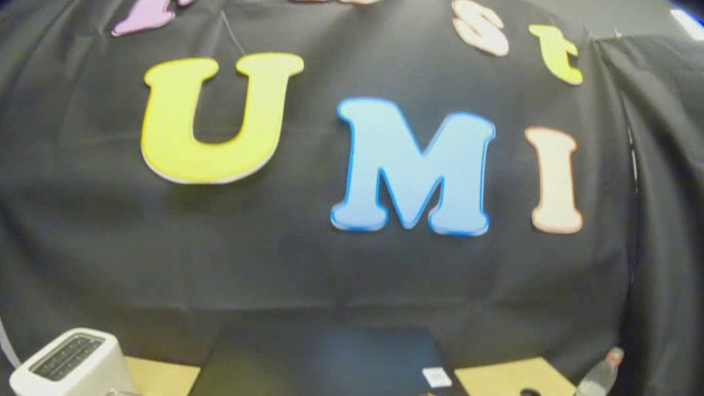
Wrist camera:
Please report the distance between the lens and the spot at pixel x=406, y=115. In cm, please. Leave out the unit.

64.2

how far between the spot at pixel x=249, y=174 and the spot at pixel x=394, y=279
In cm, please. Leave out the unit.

37.7

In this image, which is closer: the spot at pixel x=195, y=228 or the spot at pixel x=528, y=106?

spot at pixel x=195, y=228

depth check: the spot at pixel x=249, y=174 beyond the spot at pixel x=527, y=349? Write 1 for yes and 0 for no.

0

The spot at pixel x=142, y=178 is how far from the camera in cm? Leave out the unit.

53.2

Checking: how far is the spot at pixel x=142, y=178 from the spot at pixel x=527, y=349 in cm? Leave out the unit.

105.2

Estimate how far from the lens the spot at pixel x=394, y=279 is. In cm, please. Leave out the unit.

62.6

